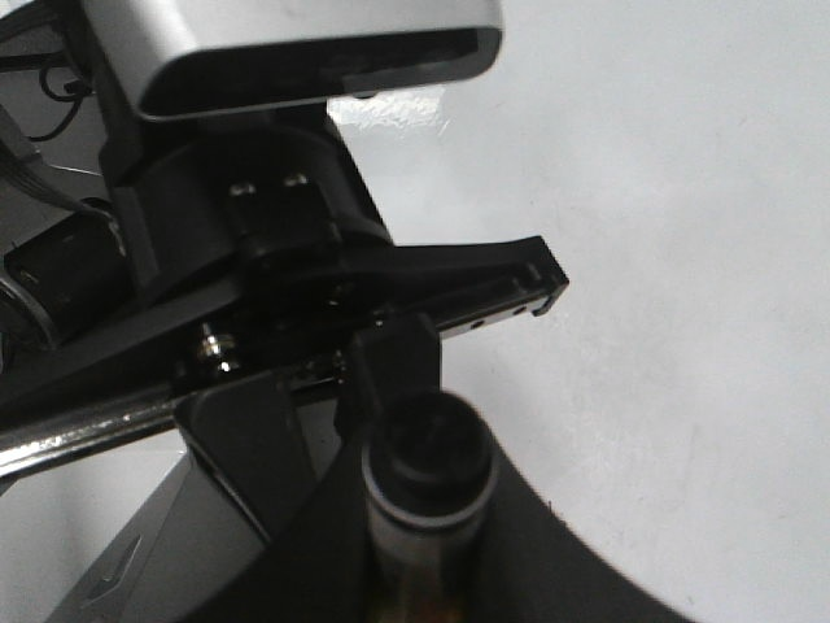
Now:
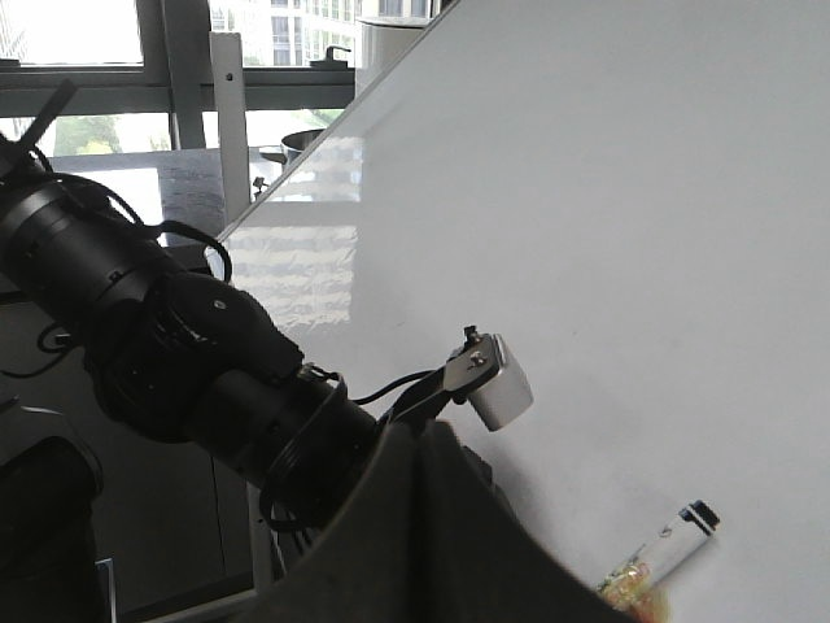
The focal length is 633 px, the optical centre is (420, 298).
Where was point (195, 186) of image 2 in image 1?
out of view
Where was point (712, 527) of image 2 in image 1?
out of view
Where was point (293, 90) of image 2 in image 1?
out of view
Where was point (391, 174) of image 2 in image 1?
out of view
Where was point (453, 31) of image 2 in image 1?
out of view
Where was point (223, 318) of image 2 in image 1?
moved
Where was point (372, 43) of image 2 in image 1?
out of view
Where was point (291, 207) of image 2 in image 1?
out of view
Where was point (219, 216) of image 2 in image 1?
out of view
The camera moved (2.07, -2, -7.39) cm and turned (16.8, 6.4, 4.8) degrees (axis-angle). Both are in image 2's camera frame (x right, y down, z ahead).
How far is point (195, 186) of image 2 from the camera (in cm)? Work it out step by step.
In image 1: out of view, so can't triangulate
Depth by eye ≈ 117.7 cm
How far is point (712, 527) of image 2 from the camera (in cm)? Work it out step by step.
In image 1: out of view, so can't triangulate
Depth by eye ≈ 30.5 cm
